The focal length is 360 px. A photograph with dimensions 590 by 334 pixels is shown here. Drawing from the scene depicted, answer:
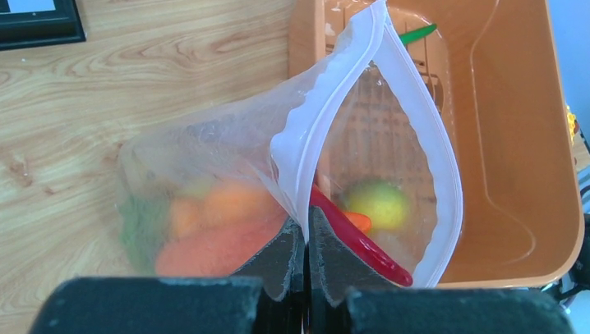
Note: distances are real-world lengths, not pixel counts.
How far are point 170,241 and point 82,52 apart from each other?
22.5cm

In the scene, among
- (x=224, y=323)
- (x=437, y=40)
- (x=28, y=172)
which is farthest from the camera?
(x=437, y=40)

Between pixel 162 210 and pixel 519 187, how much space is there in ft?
1.325

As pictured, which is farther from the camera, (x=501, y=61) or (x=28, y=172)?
(x=501, y=61)

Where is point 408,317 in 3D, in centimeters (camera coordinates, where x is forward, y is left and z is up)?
(3.2, -1.0, -1.4)

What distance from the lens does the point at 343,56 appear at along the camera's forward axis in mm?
134

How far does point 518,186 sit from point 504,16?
0.211 meters

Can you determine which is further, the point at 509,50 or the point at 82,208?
the point at 509,50

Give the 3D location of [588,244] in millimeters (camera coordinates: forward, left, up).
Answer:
(387, -338, -90)

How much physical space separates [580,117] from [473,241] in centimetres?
44.1

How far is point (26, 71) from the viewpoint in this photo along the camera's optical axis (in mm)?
371

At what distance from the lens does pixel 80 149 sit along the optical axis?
37.1 cm

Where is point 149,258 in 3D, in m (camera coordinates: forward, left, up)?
(0.368, 0.148, -0.094)

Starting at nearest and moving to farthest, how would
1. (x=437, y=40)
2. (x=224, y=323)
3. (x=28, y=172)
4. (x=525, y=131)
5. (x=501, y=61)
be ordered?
(x=224, y=323)
(x=28, y=172)
(x=525, y=131)
(x=501, y=61)
(x=437, y=40)

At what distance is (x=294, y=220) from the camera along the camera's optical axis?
12.3cm

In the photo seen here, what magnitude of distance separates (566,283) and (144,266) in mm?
587

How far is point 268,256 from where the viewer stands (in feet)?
0.304

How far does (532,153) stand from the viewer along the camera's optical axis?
1.278ft

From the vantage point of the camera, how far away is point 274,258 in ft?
0.300

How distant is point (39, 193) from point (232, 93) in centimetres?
22.2

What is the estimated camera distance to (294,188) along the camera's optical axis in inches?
4.75

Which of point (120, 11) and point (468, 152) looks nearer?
point (120, 11)

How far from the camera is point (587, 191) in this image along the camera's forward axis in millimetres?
579
